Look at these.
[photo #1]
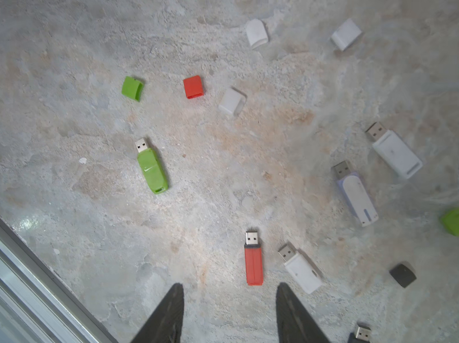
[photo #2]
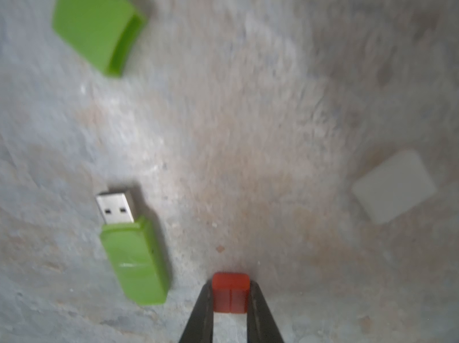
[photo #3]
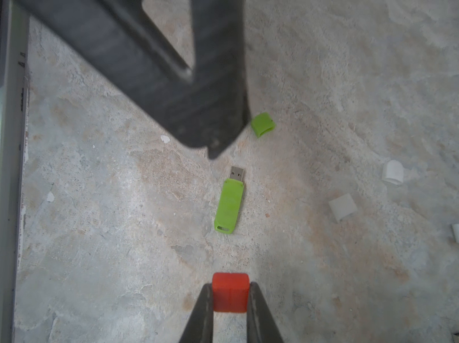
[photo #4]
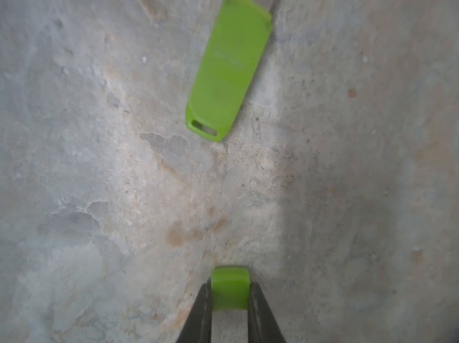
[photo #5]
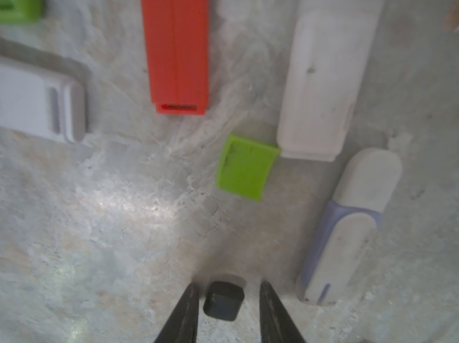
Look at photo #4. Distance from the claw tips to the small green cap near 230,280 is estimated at 1.2 centimeters.
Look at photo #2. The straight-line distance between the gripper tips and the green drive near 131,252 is 5.0 centimeters.
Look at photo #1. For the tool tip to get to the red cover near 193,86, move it 3.8 centimeters left, 8.1 centimeters up and 14.8 centimeters forward.
